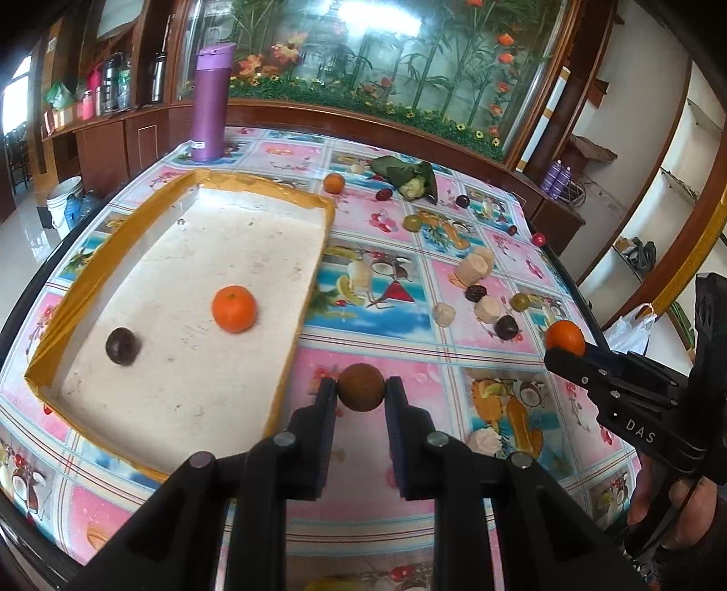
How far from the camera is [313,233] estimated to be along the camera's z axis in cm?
30.0

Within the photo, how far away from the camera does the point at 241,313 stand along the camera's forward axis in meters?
0.19

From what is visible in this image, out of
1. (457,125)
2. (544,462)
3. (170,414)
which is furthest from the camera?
(457,125)

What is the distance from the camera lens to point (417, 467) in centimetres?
6.7

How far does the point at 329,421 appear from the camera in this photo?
90 millimetres

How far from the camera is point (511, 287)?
35.5cm

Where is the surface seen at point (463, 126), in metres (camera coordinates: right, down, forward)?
(0.528, -0.945, 1.112)

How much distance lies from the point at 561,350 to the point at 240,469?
0.20 meters

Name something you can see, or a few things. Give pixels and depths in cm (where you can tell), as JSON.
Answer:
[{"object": "small round brown fruit", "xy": [361, 388], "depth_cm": 11.2}, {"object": "dark plum", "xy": [121, 346], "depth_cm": 14.5}, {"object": "purple flask", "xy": [209, 102], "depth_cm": 30.9}, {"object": "yellow-edged white tray", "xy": [290, 346]}]

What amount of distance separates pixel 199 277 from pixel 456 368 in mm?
246

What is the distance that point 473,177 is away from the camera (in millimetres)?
1244

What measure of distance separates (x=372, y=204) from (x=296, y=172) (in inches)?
5.66

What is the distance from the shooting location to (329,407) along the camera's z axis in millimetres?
95

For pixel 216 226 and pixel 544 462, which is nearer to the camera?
pixel 544 462

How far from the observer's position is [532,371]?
260mm

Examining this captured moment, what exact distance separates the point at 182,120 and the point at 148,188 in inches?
43.56

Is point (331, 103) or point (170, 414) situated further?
point (331, 103)

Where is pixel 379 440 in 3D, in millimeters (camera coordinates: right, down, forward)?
(14, 87, 178)
